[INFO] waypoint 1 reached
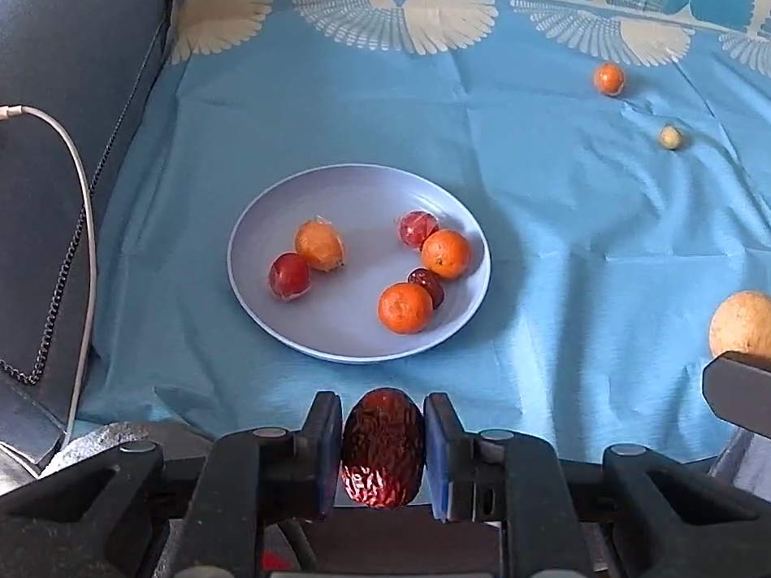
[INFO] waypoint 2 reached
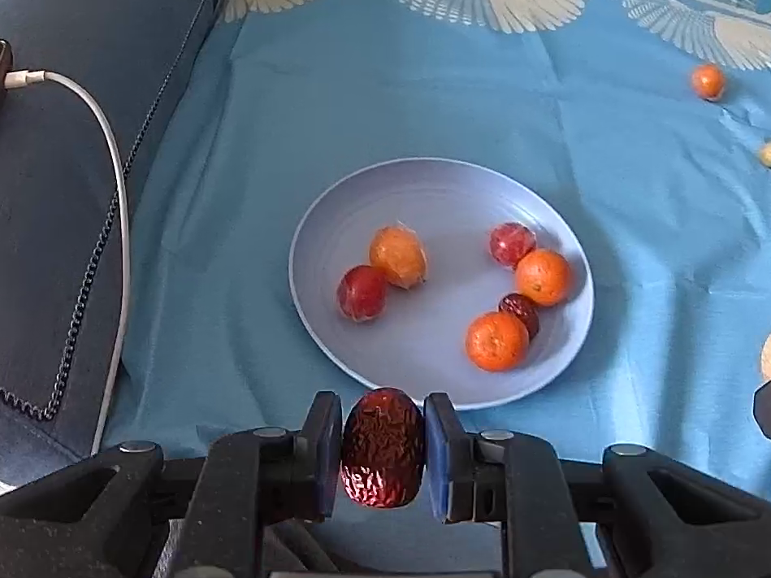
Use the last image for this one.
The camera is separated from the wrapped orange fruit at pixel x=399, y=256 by 380mm.
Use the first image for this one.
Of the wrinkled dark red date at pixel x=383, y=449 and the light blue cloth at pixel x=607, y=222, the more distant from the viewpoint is the light blue cloth.
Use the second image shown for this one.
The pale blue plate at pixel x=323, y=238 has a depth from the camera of 400mm.
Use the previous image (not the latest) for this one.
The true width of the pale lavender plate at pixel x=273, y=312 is 201mm.
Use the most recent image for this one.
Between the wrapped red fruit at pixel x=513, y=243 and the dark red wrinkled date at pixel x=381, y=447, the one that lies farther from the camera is the wrapped red fruit.
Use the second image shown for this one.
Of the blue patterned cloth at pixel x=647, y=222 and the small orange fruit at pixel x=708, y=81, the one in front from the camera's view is the blue patterned cloth.
